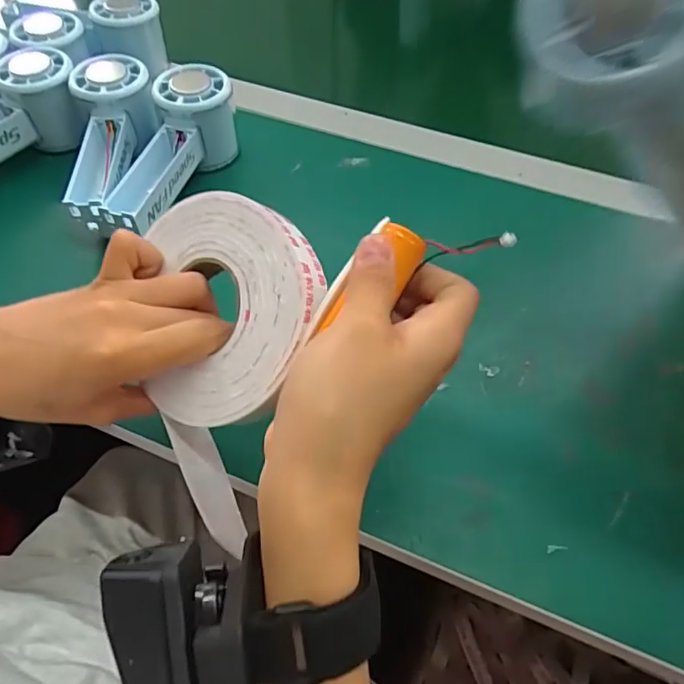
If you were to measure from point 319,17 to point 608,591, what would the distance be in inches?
34.43

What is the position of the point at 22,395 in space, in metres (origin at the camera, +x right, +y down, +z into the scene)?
(-0.135, 0.023, 0.223)

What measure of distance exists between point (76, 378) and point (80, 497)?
26.5cm

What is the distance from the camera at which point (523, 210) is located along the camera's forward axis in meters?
0.411

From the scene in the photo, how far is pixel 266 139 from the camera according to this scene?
449 mm

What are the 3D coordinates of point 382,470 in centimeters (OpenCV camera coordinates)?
(2.1, 6.7, 27.9)

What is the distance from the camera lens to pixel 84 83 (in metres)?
0.391

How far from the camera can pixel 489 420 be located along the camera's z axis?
1.003 feet

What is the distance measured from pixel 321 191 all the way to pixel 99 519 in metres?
0.313

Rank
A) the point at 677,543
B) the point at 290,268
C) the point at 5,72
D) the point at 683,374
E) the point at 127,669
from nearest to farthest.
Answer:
the point at 127,669 → the point at 290,268 → the point at 677,543 → the point at 683,374 → the point at 5,72

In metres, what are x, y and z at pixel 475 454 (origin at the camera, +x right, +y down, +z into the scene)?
(0.073, 0.062, 0.293)

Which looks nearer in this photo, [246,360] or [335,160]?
[246,360]

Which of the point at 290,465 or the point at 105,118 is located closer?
the point at 290,465

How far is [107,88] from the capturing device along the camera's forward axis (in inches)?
15.14

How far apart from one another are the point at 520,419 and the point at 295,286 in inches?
6.39

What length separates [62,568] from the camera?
0.378 metres

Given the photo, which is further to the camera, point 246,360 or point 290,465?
point 246,360

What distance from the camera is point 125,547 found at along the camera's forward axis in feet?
1.297

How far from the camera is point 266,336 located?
228 mm

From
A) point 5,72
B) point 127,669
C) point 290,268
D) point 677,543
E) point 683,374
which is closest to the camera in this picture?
point 127,669

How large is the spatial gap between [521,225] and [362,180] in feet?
0.424

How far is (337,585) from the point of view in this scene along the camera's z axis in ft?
0.576

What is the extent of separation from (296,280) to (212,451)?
101 millimetres
